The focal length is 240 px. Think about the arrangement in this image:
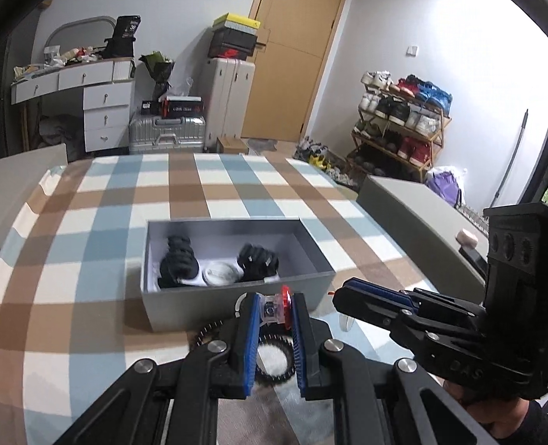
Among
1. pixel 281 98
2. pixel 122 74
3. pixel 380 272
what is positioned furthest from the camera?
pixel 281 98

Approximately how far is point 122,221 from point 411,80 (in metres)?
1.76

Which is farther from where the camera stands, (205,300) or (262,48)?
(262,48)

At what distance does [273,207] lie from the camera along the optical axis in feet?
1.41

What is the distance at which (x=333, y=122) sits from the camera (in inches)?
86.93

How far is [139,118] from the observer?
3.863 ft

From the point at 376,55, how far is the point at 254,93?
3.900ft

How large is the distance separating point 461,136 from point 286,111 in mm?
1666

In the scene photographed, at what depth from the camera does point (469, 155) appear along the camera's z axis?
3.620ft

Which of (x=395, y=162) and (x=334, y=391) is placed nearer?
(x=334, y=391)

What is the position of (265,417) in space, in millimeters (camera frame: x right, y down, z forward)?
(-8, 162, 150)

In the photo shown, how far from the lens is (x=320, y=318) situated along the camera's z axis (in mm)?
254

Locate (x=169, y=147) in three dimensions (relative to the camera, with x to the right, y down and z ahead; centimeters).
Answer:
(-62.6, -46.2, 129.8)

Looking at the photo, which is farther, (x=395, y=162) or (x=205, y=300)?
(x=395, y=162)

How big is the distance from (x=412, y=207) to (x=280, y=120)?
210.3 centimetres

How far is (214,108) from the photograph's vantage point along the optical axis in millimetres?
1475

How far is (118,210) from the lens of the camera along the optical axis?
323mm

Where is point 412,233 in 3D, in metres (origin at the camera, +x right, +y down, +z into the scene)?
(0.310, 0.020, 0.475)

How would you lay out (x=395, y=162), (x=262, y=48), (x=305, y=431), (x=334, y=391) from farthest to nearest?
(x=262, y=48), (x=395, y=162), (x=305, y=431), (x=334, y=391)

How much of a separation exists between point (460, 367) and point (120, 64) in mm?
1783

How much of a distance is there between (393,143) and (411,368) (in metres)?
1.67

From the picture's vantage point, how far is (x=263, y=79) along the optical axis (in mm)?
1958

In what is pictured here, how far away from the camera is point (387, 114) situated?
4.393 feet
